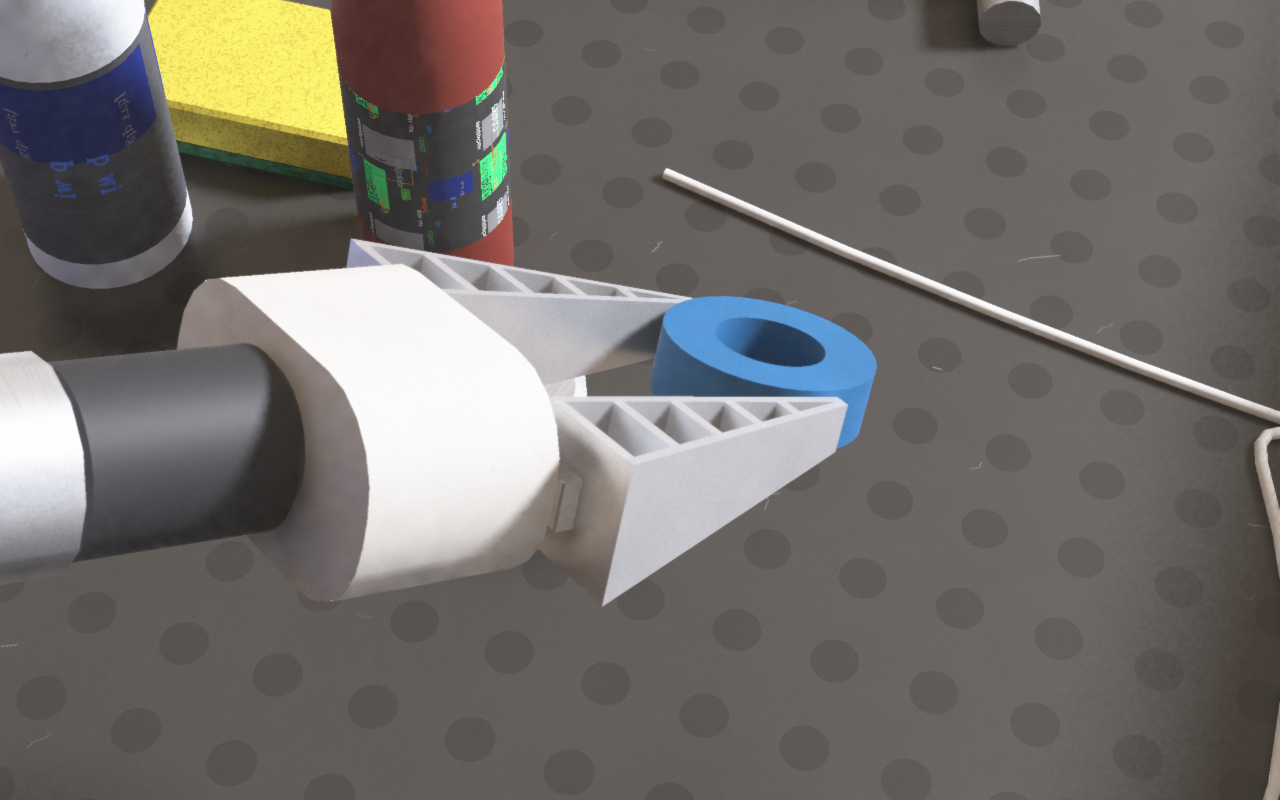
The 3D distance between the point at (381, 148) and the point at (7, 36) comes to 0.13 m.
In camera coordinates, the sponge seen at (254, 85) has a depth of 0.87 m.
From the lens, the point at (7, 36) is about 0.73 m away.
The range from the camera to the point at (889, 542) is 0.78 m.
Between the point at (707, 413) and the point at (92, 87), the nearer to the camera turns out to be the point at (707, 413).
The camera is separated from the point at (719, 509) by 0.53 m.
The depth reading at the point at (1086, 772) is 0.72 m.
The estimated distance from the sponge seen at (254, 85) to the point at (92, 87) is 0.12 m.
